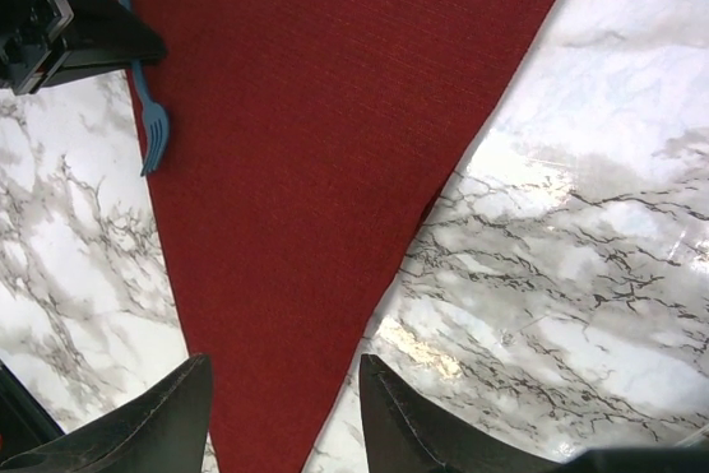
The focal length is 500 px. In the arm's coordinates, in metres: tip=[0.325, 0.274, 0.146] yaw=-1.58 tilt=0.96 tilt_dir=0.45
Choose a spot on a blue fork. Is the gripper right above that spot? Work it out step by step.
Blue fork: pixel (154, 116)
Going straight down, the gripper lands at: (426, 328)
Error right in the image: about -0.180 m
Error up in the image: about 0.136 m
Image right, in the arm's axes = (cos(yaw), sin(yaw)) = (cos(-1.58), sin(-1.58)) = (-0.009, -1.000)
Image up, in the arm's axes = (-sin(yaw), cos(yaw)) = (1.000, -0.009)
Move = error right * image right + error up * image up = -0.180 * (-0.009, -1.000) + 0.136 * (1.000, -0.009) = (0.138, 0.179) m
Target = tip + move = (0.325, 0.274) + (0.138, 0.179) = (0.463, 0.453) m
Distance to move = sqrt(0.138^2 + 0.179^2) = 0.226 m
Lined up (within 0.02 m)? 0.226 >= 0.02, so no
